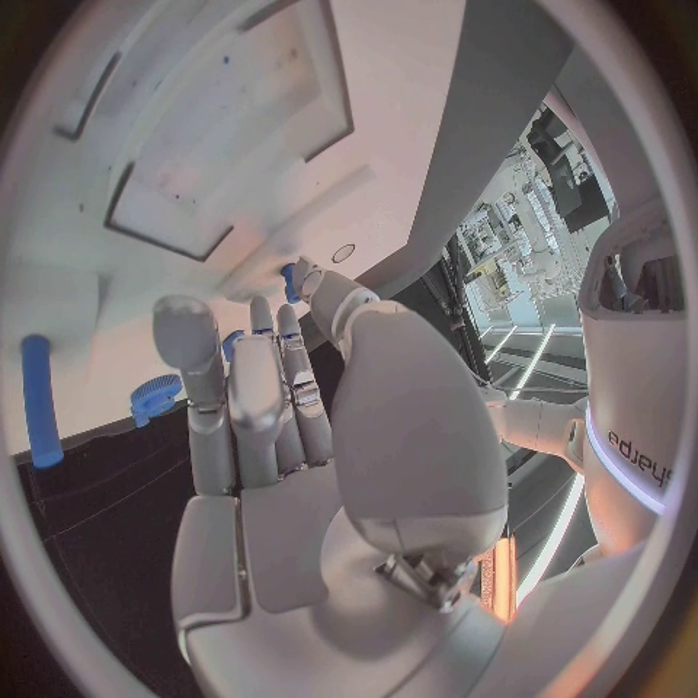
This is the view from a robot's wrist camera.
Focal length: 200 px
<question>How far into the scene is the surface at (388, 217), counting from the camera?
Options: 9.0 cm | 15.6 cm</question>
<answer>15.6 cm</answer>
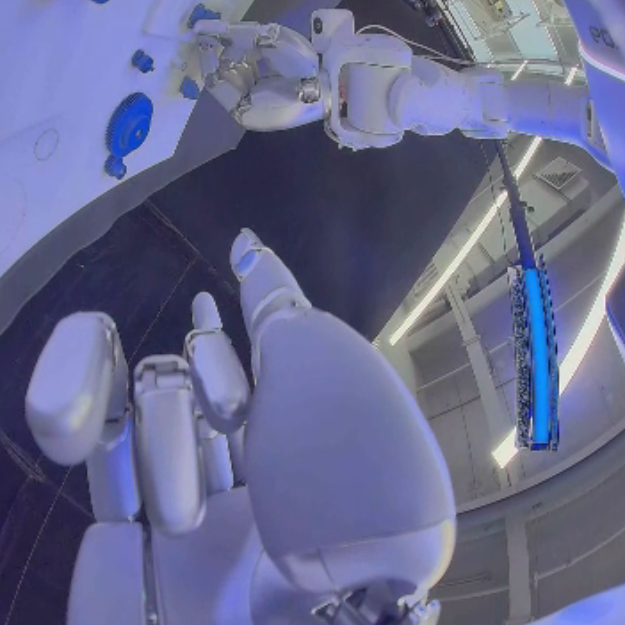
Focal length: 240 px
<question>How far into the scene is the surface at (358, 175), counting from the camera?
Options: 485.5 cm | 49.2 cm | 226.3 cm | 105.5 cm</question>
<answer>105.5 cm</answer>
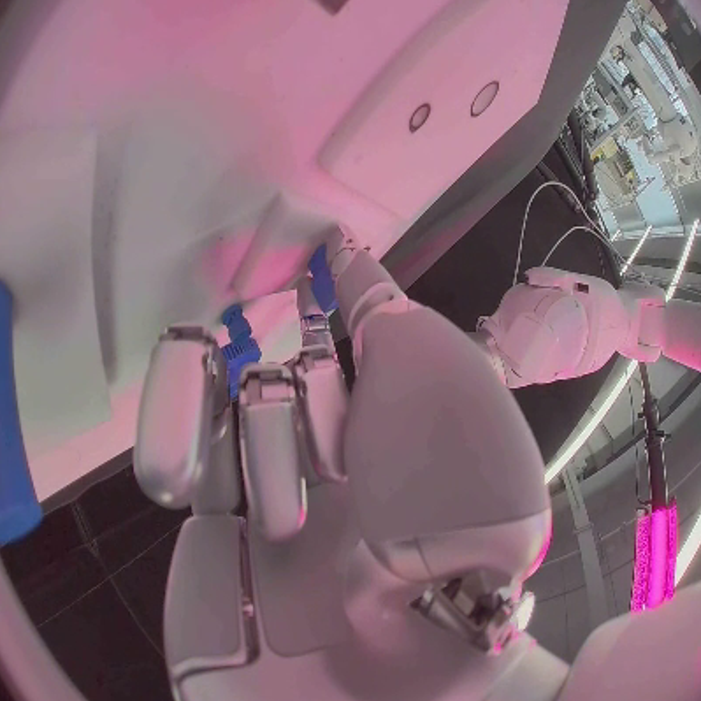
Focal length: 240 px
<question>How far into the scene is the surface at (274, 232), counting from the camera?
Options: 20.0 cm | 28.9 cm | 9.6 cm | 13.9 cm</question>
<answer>9.6 cm</answer>
